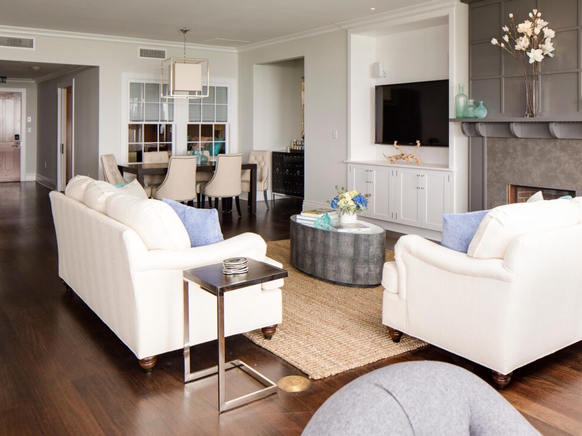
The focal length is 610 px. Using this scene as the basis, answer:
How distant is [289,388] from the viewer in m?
2.96

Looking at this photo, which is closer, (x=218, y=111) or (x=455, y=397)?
(x=455, y=397)

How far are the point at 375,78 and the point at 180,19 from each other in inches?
103

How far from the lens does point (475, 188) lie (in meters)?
6.35

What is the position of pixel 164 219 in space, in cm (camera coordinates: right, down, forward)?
(-66, 1, 324)

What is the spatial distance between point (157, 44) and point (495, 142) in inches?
232

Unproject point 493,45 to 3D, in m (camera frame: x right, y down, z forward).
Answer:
(2.05, -1.75, 6.01)

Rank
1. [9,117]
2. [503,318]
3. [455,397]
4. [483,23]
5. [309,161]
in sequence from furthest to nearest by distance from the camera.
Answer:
[9,117], [309,161], [483,23], [503,318], [455,397]

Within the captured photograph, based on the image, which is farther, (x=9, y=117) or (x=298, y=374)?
(x=9, y=117)

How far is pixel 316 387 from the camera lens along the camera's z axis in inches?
117

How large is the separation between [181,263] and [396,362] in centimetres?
126

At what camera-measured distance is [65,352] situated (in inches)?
137

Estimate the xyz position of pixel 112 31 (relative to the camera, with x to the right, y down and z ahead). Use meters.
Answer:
(-2.56, -2.69, 8.88)

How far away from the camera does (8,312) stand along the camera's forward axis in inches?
169

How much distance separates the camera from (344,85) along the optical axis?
26.6 feet

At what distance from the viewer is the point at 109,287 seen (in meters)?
3.46

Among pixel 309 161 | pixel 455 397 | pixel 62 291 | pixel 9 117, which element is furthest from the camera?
pixel 9 117

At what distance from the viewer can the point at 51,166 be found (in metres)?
13.0

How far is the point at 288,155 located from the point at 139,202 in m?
6.73

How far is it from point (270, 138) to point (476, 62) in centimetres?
484

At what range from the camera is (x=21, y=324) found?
4010 millimetres

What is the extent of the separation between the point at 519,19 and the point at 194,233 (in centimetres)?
415

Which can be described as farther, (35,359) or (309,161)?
(309,161)
